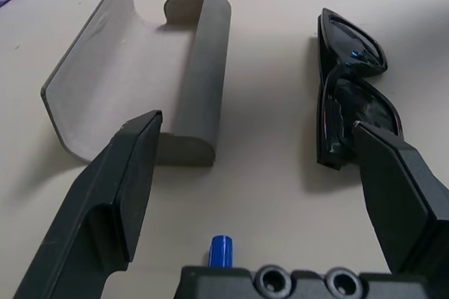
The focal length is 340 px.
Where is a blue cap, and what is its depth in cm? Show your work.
Location: (221, 243)
Endpoints: (209, 251), (232, 251)
Span in pixels = 232 - 209 = 23 px
Actual span ~ 1.0 cm
Distance = focal length * actual span / span in pixels = 340 * 1.0 / 23 = 14.8 cm
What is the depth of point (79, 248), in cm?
7.1
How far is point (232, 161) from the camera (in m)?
0.20
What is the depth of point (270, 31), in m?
0.29
